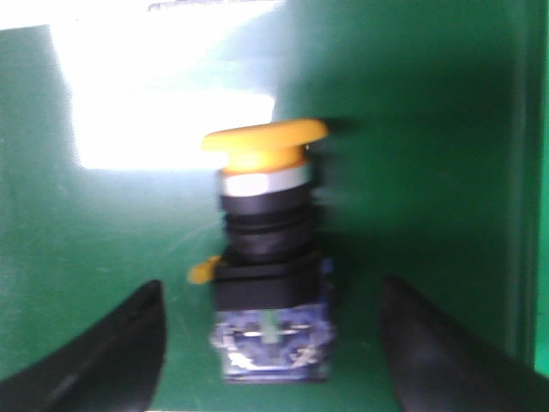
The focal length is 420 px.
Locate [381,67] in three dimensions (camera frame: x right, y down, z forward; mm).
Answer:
(36, -43, 141)

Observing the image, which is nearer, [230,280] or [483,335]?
[230,280]

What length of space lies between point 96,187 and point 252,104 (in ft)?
0.219

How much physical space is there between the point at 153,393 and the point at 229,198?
0.184 feet

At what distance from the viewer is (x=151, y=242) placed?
16.1cm

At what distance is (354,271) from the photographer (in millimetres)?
153

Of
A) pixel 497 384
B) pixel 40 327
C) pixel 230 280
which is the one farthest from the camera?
pixel 40 327

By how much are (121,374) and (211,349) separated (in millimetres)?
85

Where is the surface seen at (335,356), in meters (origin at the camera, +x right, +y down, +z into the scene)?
(0.024, 0.060, 0.159)

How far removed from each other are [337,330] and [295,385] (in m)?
0.028

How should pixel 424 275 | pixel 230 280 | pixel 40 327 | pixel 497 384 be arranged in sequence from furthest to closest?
1. pixel 40 327
2. pixel 424 275
3. pixel 230 280
4. pixel 497 384

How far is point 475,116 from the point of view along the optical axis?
0.140 m

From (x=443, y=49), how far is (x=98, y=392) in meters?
0.134

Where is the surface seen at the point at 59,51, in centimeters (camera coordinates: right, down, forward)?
(-7.6, -5.1, 15.2)

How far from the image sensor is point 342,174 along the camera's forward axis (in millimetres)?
148

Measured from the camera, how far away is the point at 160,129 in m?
0.153

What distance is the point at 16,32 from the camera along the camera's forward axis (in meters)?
0.153

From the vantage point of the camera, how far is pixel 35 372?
0.071 metres

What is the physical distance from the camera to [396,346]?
4.04 inches

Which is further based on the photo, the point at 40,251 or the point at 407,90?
the point at 40,251

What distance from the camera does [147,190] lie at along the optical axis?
0.157 m

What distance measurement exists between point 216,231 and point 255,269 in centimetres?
3.4

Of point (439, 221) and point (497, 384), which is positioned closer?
point (497, 384)
